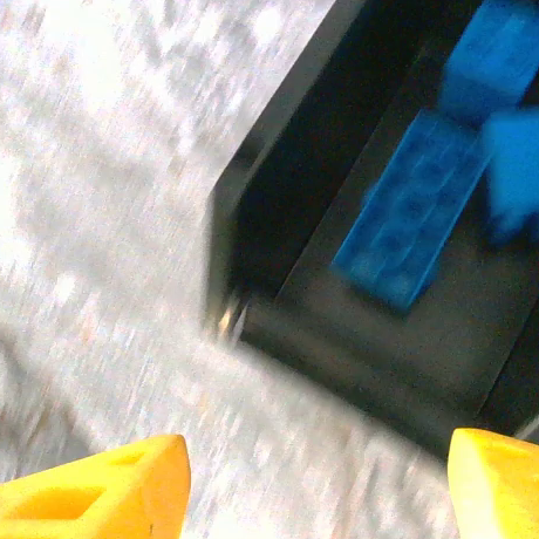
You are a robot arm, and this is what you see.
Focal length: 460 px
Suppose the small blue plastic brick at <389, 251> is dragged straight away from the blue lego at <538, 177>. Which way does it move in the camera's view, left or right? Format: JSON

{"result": "left"}

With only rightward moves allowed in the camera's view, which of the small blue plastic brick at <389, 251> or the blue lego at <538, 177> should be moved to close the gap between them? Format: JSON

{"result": "the small blue plastic brick"}

